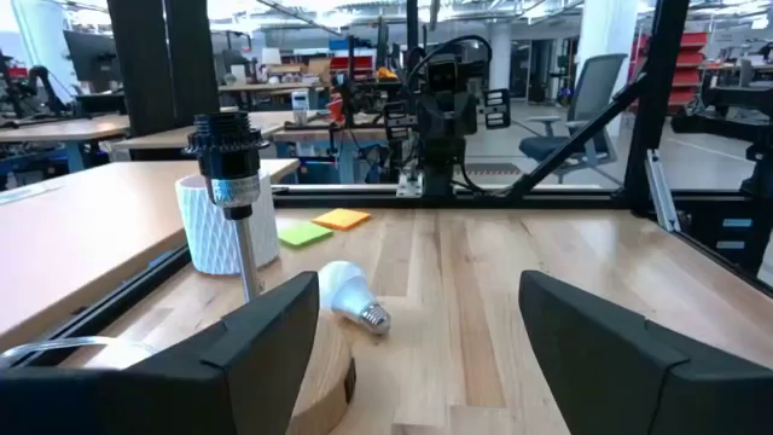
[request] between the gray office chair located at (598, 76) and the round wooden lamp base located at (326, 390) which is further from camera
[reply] The gray office chair.
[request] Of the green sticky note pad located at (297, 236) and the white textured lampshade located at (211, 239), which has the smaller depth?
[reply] The white textured lampshade.
